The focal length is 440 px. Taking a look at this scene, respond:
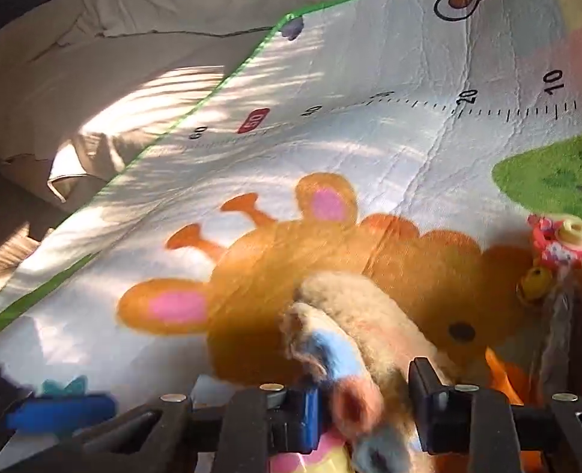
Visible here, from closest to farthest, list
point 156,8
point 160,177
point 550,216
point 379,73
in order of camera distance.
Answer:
point 550,216 < point 379,73 < point 160,177 < point 156,8

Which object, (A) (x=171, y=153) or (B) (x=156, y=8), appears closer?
(A) (x=171, y=153)

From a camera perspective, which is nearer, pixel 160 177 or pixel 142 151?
pixel 160 177

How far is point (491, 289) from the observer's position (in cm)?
23.7

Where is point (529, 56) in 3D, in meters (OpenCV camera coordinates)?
(0.242, -0.195, 0.395)

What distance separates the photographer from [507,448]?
63mm

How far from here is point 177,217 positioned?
334mm

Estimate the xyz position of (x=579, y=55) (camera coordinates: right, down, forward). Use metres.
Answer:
(0.267, -0.180, 0.339)

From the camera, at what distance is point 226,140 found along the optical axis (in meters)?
0.60

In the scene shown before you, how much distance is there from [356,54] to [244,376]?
1.669ft

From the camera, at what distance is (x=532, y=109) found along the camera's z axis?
1.237 ft

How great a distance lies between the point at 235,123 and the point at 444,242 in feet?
1.43

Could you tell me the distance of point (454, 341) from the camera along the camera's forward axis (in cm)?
21.6

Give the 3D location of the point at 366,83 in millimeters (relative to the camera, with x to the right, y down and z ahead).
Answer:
(93, -201, 557)

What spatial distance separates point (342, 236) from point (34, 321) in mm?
220

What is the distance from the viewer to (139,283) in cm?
27.6

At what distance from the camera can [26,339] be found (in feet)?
0.84

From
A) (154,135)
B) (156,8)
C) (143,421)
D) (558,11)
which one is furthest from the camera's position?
(156,8)

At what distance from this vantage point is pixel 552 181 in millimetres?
312

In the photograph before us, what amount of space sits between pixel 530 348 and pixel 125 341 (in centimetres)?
22.2

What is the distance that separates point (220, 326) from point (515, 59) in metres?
0.40

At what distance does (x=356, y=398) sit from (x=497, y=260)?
0.548 ft

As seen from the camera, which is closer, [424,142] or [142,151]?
[424,142]
